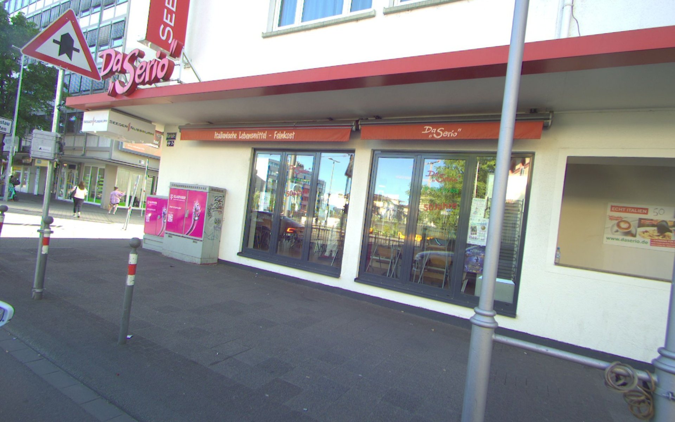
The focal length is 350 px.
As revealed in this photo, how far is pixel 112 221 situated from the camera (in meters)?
18.1

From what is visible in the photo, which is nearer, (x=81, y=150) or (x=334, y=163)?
(x=334, y=163)

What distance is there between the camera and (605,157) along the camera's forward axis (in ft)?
15.5

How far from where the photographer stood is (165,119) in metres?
8.89

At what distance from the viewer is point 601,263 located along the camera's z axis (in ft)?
20.6

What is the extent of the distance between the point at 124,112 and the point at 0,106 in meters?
22.6

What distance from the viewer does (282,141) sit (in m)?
6.95

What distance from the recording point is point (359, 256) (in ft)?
21.1

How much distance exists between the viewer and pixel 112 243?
9.56 metres

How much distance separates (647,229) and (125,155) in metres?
28.6

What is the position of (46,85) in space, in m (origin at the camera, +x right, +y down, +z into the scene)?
(-19.96, -8.83, 23.66)

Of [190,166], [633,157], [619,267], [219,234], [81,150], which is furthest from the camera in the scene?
[81,150]

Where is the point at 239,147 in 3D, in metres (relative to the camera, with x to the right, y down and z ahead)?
(-2.33, -1.64, 8.11)

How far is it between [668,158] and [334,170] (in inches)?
506

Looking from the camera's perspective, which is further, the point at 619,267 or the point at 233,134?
the point at 233,134

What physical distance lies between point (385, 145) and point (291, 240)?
7757 mm

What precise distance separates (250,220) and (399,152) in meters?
3.74

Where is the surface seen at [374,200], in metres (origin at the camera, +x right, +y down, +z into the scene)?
(0.68, -0.35, 6.53)

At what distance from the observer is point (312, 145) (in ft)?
23.3

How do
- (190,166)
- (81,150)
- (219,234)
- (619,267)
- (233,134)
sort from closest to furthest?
(619,267) < (233,134) < (219,234) < (190,166) < (81,150)

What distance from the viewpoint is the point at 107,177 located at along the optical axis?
79.7 feet

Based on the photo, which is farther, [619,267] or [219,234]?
[219,234]

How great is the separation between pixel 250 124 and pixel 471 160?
4670mm
